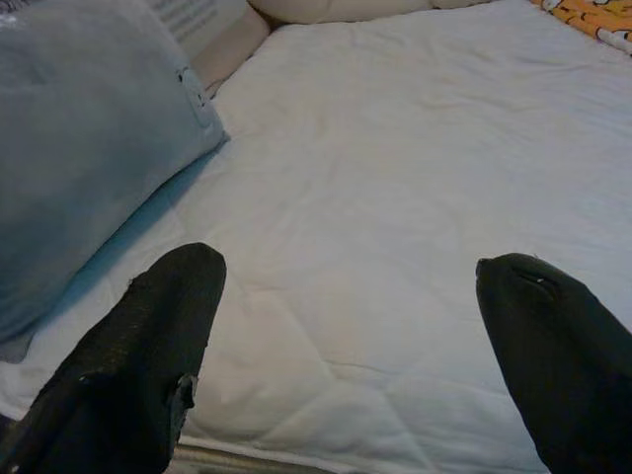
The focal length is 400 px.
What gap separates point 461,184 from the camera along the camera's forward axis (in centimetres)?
45.7

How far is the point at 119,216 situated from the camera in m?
0.433

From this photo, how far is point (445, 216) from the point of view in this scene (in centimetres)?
41.6

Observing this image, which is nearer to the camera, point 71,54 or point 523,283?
point 523,283

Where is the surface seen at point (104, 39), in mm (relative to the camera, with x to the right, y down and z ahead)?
(-223, -206, 410)

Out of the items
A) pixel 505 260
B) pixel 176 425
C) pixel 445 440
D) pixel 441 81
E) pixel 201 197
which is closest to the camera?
pixel 176 425

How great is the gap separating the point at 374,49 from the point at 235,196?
585mm

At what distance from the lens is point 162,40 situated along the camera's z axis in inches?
19.03

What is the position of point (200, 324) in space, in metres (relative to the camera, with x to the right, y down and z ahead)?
(-0.024, 0.018, 0.082)

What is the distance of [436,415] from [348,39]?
91.8 centimetres

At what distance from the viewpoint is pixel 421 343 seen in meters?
0.321

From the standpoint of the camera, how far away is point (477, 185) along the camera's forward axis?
0.452m

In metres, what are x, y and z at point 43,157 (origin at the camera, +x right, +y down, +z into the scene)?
(-0.240, -0.071, 0.346)

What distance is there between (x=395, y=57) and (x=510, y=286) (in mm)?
851

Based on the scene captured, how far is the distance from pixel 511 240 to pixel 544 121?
0.265 metres

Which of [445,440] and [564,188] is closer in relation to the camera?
[445,440]

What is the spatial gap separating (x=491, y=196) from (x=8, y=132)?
0.459 metres

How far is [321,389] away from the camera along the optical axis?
320 mm

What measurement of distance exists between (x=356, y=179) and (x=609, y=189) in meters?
0.270

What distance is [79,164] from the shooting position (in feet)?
1.217

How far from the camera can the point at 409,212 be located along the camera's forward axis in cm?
42.9

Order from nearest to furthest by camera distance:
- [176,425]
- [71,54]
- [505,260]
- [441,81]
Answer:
1. [176,425]
2. [505,260]
3. [71,54]
4. [441,81]
